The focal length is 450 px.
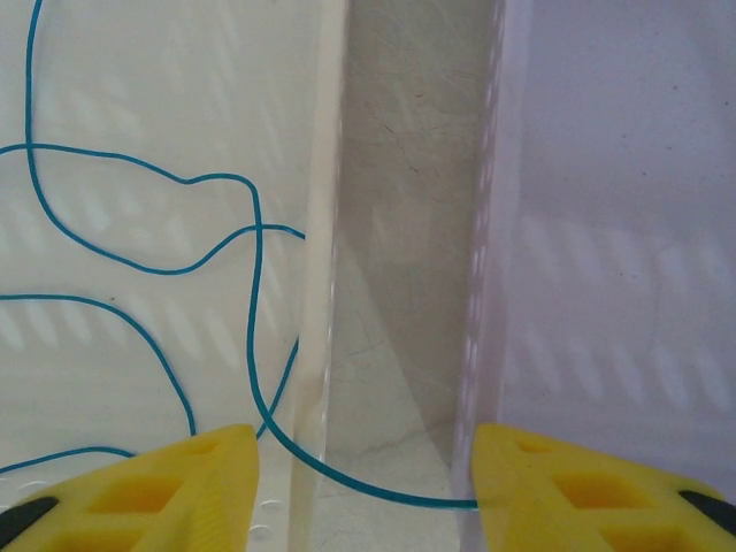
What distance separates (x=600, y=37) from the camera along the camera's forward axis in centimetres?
17.0

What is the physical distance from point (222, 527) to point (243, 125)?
14.7cm

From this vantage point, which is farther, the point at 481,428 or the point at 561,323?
the point at 561,323

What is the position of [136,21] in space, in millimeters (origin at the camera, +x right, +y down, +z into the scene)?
(-91, -104, 181)

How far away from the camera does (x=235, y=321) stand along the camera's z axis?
0.580 ft

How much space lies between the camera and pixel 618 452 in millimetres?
167

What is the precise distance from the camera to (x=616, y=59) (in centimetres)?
17.0

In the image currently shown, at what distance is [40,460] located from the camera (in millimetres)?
183

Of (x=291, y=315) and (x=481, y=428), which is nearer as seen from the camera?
(x=481, y=428)

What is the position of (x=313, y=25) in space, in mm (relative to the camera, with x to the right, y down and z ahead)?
(-19, -98, 175)

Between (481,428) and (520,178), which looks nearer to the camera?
(481,428)

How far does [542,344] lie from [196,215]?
143mm

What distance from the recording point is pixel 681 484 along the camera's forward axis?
6.6 cm

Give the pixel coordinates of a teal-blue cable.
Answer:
(253, 288)

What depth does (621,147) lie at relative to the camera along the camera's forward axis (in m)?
0.17

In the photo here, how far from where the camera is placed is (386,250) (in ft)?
0.57

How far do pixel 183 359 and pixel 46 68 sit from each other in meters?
0.13
